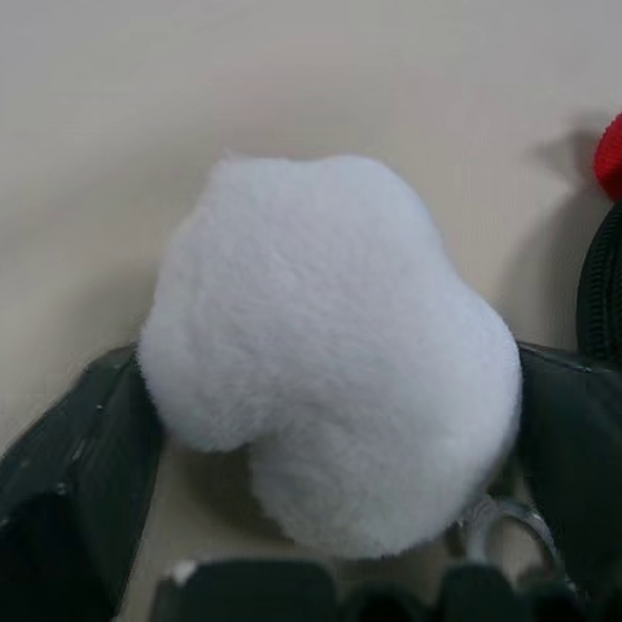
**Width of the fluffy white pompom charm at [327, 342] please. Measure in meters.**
I'd say 0.061 m.

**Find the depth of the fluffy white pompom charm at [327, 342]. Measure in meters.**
Around 0.069 m.

